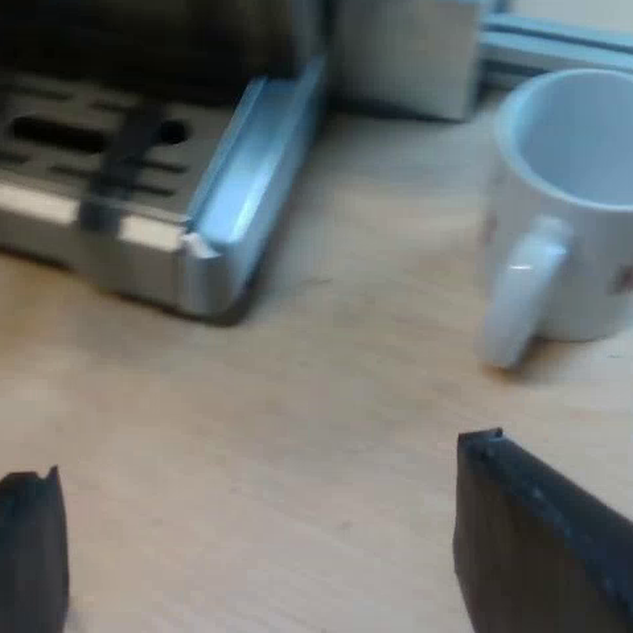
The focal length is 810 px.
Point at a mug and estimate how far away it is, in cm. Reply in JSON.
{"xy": [576, 223], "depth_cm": 31.9}
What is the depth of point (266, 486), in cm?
36.0
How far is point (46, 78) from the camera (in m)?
0.439
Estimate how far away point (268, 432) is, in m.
0.375
